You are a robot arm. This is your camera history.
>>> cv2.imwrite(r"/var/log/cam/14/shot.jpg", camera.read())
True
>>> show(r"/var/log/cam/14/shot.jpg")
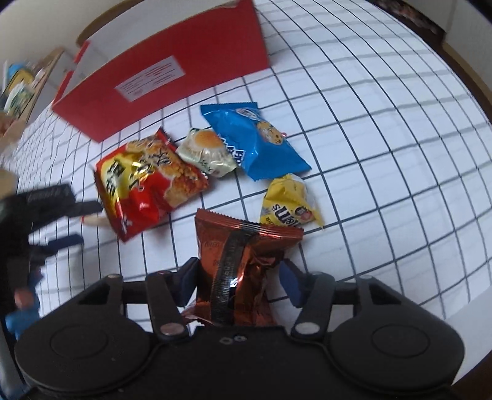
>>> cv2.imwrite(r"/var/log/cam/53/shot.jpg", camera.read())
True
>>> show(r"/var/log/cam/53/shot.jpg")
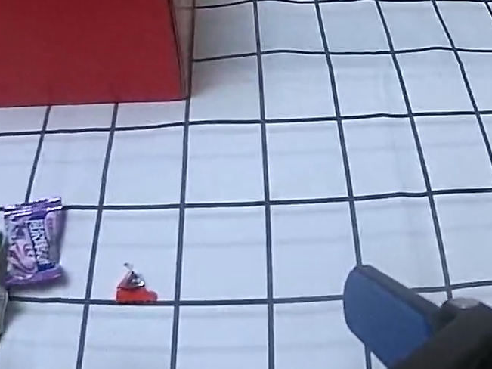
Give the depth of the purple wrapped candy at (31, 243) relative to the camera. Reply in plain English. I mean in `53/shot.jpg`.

The camera sees the purple wrapped candy at (31, 243) at a depth of 24.6cm.

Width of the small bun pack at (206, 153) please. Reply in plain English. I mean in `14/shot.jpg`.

The small bun pack at (206, 153) measures 3.4cm across.

